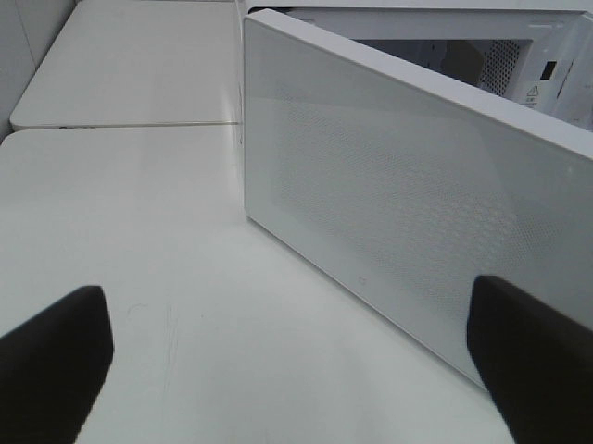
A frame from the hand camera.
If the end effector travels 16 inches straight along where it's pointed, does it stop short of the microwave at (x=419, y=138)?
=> no
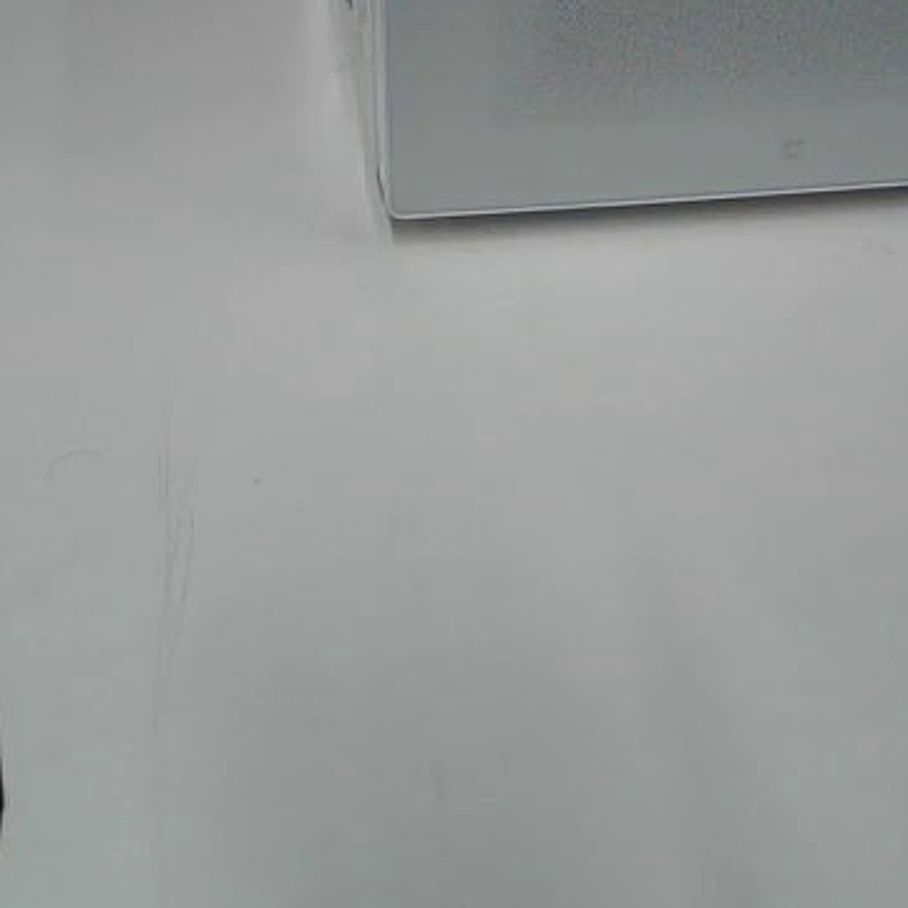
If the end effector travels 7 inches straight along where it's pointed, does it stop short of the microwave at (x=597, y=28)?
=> yes
